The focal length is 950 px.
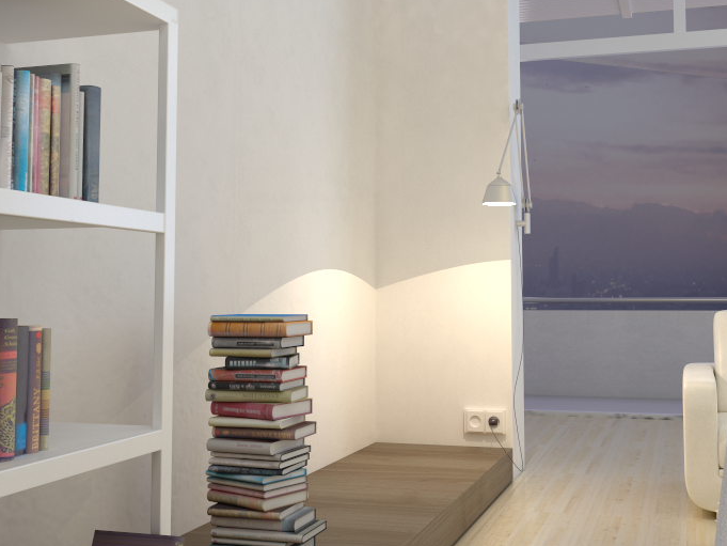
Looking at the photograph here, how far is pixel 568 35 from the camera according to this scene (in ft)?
42.2

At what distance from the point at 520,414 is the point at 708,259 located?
919 cm

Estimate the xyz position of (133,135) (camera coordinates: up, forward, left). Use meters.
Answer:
(0.40, 2.79, 0.67)

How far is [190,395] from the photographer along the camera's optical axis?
3.11 metres

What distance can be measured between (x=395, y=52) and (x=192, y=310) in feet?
7.59

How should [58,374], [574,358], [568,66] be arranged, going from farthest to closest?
[568,66] → [574,358] → [58,374]

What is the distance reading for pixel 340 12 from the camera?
14.6 feet

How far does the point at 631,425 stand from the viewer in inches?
260

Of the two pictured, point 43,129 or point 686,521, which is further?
point 686,521

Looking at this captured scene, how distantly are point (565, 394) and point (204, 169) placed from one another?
5.71 meters

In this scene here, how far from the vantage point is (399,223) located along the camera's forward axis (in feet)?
16.0

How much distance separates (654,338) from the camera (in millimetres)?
7996

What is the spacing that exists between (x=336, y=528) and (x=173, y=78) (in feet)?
5.40

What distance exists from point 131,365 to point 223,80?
110 centimetres

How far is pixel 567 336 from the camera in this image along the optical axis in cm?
824

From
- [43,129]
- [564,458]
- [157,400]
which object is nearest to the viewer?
[43,129]

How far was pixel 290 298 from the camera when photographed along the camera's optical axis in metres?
3.88

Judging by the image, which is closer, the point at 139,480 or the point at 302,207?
the point at 139,480

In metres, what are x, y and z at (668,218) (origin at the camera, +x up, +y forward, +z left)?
(0.75, 12.88, -4.21)

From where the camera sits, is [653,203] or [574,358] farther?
[653,203]

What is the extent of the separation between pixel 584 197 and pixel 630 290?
55.8 inches

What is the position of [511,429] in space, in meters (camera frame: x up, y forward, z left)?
(-0.77, 4.67, -0.73)

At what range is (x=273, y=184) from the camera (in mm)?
3723
